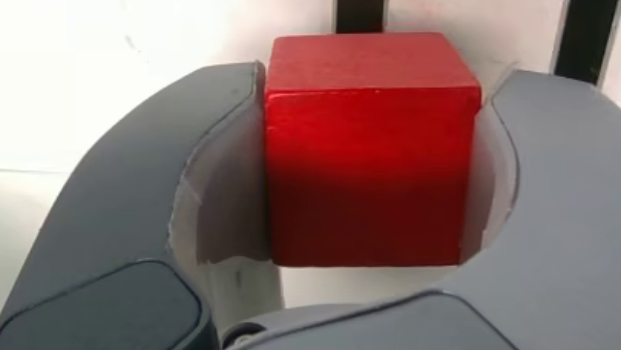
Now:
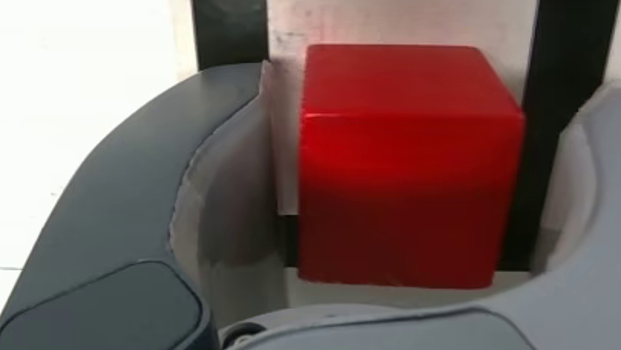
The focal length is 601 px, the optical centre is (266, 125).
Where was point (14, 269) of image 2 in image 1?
hidden
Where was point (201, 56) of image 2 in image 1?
[335, 23]
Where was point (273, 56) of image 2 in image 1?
[385, 25]
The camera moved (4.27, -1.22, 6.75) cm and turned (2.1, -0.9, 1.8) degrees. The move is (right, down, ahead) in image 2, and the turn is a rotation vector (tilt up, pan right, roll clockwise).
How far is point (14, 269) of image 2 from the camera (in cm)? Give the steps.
In image 1: hidden, so can't triangulate
Depth ≈ 18.4 cm
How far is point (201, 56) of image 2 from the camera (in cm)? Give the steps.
In image 1: (335, 23)
Lens distortion: small
With the camera's turn undone = (335, 23) rotated by (-2.1, 0.9, -1.8) degrees = (341, 43)
Parallax in x = 341 - 201 = 140 px
Pixels from centre = 341 - 266 = 75 px
Depth = (focal length × move right - pixels from centre × move ahead) / parallax = (601 × 4.27 - 75 × 6.75) / 140 = (2566.27 - 506.25) / 140 = 2060.02 / 140 = 14.7 cm
